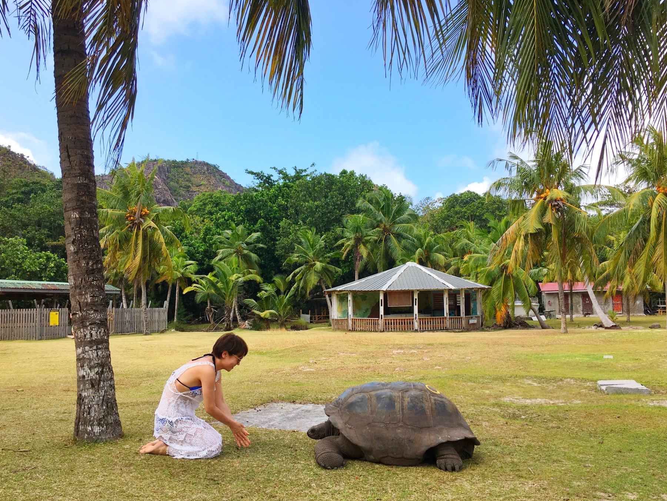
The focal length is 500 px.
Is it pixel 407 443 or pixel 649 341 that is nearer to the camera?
pixel 407 443

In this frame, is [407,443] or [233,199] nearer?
[407,443]

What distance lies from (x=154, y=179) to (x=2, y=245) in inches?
2024

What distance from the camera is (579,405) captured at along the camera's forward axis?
6878 mm

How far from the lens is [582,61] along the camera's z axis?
2916 millimetres

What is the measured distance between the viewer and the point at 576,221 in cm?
2262

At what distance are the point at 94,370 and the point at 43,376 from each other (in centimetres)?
663

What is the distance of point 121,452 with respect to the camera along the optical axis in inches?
171

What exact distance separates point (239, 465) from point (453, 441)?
5.86 feet

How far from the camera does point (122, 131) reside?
465 centimetres

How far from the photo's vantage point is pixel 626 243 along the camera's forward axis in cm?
2208

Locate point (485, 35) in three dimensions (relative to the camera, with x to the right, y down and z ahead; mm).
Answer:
(1015, -1431, 3394)

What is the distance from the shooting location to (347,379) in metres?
9.29

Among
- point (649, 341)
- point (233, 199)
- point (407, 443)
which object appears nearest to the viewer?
point (407, 443)

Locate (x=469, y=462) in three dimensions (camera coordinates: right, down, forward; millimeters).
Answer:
(1171, 1831, 4344)

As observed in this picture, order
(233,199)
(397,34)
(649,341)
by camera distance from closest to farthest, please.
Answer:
(397,34), (649,341), (233,199)

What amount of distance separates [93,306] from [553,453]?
4.45 meters

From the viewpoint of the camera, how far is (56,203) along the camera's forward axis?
123ft

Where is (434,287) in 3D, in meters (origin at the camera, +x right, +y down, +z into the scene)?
(5.26, 1.95, 26.30)

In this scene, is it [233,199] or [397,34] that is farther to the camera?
[233,199]

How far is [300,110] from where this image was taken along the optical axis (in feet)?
13.3

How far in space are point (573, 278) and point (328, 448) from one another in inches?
1014

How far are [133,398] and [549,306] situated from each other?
4407cm
